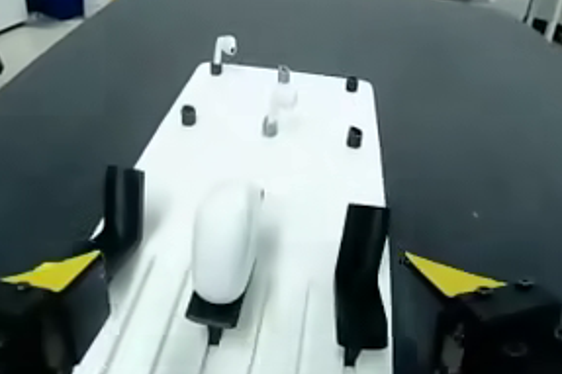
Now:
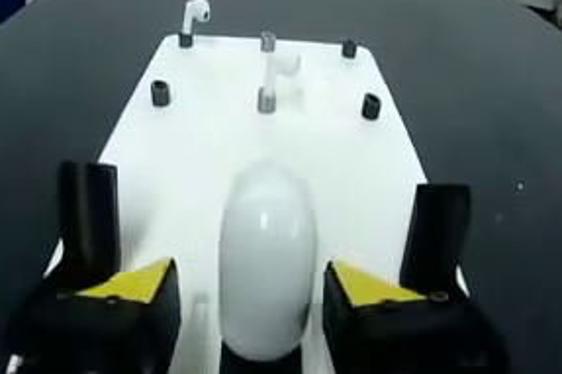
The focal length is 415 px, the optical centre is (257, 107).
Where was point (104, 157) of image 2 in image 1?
[138, 164]
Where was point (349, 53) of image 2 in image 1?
[351, 88]
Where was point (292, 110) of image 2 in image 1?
[290, 136]
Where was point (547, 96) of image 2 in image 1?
[535, 135]
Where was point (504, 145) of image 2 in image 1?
[471, 179]
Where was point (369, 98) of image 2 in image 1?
[353, 131]
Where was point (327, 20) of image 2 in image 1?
[346, 54]
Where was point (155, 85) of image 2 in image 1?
[185, 108]
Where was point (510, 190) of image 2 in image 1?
[462, 219]
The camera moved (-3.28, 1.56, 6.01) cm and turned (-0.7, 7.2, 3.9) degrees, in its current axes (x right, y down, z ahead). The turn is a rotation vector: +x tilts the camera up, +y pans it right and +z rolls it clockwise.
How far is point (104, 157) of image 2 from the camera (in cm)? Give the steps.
In image 1: (138, 164)
Lens distortion: too large to triangulate
Depth ~ 19.2 cm
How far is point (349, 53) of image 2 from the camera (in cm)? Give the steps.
In image 1: (351, 88)
Lens distortion: small
Without the rotation = (351, 88) rotated by (0.7, -7.2, -3.9) degrees = (296, 79)
Disparity in x = 296 - 349 = -53 px
Pixels from centre = 296 - 257 = 39 px
Depth = (focal length * move right - pixels from centre * move ahead) / disparity = (415 * (-3.28) - 39 * 6.01) / (-53) = (-1361.2 - 234.39) / (-53) = -1595.59 / (-53) = 30.1 cm
